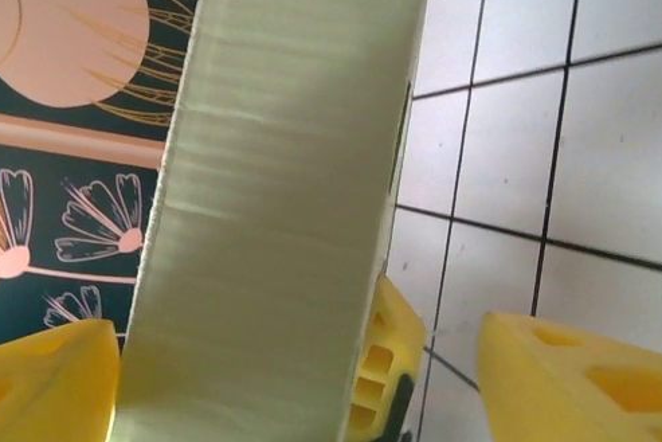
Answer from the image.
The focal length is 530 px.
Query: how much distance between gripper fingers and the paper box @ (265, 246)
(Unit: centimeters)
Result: 1.9
